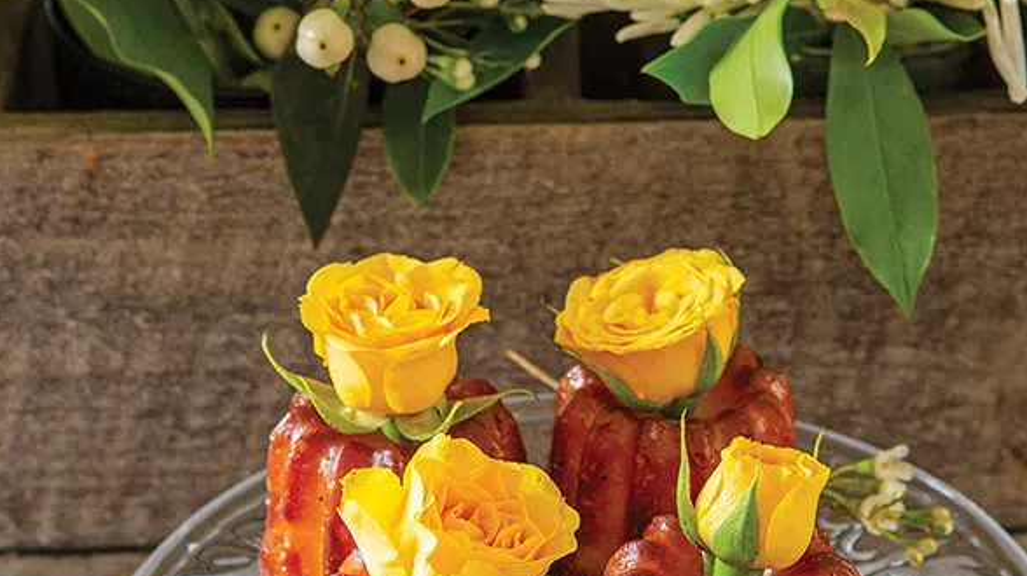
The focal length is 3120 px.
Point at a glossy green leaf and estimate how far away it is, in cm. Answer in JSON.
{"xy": [881, 164], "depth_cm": 70.2}
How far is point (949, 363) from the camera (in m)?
0.763
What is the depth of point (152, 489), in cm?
77.4
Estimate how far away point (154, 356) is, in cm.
75.2
